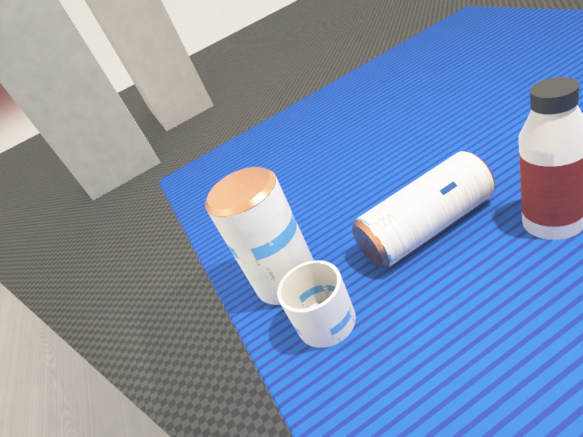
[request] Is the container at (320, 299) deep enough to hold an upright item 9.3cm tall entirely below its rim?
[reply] No.
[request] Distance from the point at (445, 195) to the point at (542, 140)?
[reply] 9.2cm.
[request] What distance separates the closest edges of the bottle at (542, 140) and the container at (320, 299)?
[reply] 16.7cm.
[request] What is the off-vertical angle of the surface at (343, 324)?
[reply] 1 degree.
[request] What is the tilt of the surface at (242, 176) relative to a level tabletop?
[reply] 0 degrees.
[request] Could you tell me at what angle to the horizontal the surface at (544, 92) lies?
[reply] 0 degrees.
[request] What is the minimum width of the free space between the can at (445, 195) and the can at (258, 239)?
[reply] 4.5cm.
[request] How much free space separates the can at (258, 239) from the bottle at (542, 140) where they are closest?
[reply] 19.2cm.
